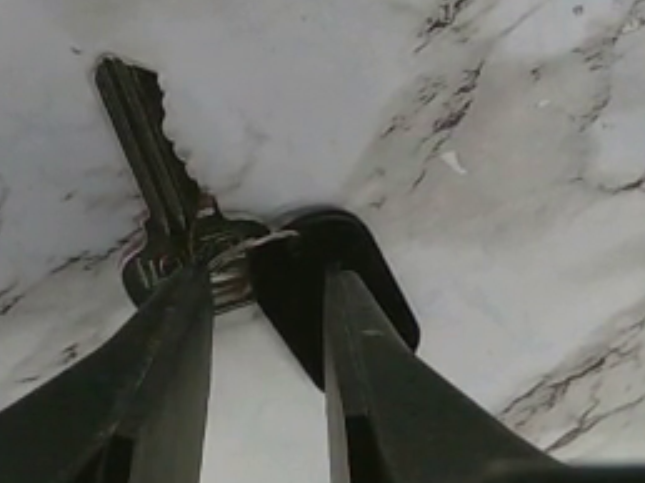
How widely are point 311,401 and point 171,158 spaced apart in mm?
68

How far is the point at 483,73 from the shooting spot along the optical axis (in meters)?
0.15

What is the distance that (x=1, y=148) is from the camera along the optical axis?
0.441ft

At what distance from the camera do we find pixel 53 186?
14.1 centimetres

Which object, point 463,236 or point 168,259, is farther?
point 463,236

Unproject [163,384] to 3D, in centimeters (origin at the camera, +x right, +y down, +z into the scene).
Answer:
(-1.6, 1.4, 10.2)

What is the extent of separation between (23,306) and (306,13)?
0.06 meters

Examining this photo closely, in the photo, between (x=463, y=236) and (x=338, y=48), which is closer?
(x=338, y=48)

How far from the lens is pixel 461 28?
0.14 metres

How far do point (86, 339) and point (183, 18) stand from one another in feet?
0.20

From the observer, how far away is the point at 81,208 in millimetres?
145

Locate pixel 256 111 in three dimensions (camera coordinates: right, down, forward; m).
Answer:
(-0.010, -0.019, 0.143)

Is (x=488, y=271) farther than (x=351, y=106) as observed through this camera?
Yes

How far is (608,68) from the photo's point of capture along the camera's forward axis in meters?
0.16

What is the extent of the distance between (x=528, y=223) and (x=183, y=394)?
8.4 cm

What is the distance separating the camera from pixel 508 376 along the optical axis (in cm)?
20.6

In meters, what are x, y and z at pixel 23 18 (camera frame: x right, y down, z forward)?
(-0.038, -0.029, 0.123)

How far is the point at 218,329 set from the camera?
170mm

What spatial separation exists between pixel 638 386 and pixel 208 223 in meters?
0.12

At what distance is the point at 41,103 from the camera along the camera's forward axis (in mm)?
132

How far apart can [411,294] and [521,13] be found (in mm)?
57
